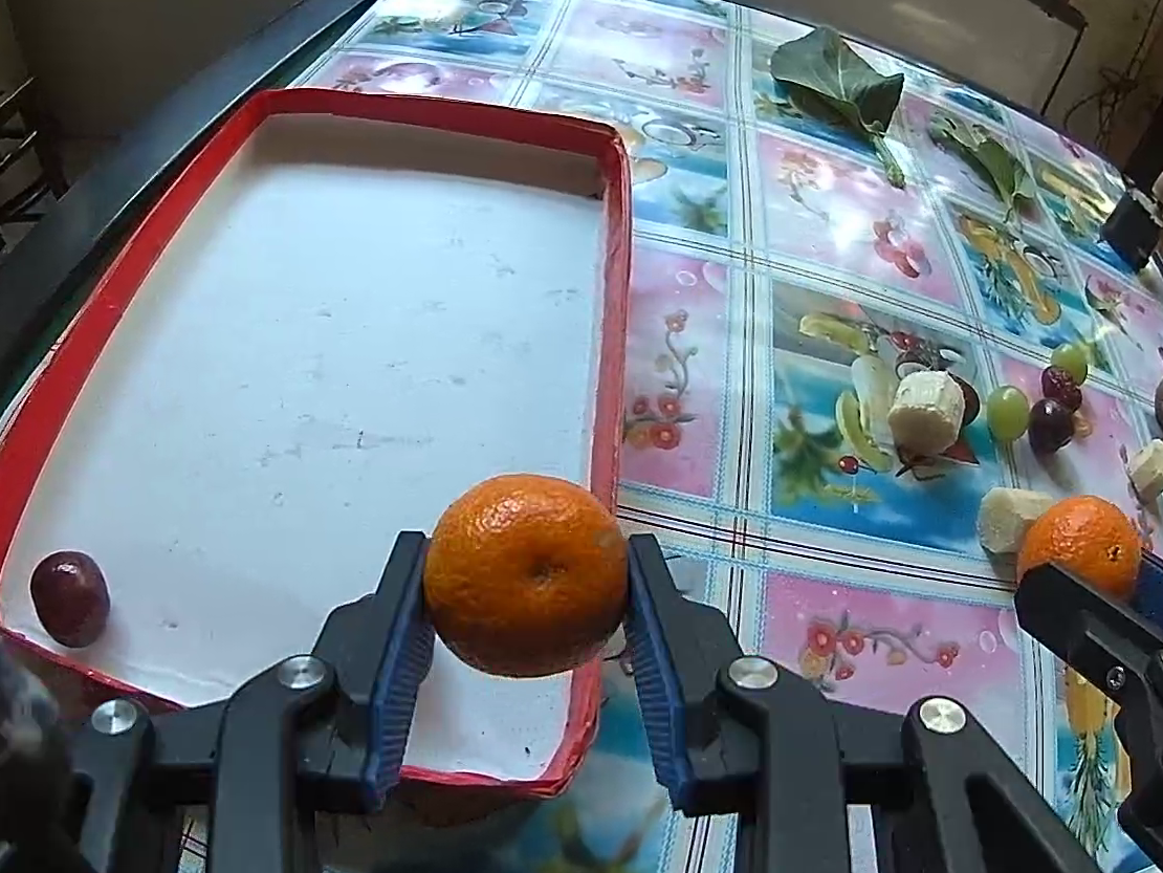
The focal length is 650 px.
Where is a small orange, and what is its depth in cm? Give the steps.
Position in the image: (525, 566)
Edge pixels: (423, 575), (627, 575)
Span in the image = 627 - 423 = 204 px
Physical span ≈ 3.3 cm
Depth = focal length × physical span / span in the image = 650 × 3.3 / 204 = 10.5 cm
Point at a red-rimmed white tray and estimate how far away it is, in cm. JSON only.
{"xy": [368, 306], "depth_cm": 25.7}
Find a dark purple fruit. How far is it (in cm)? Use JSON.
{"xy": [71, 594], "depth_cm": 15.1}
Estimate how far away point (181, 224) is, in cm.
26.6
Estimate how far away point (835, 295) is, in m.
0.29
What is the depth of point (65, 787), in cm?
4.7
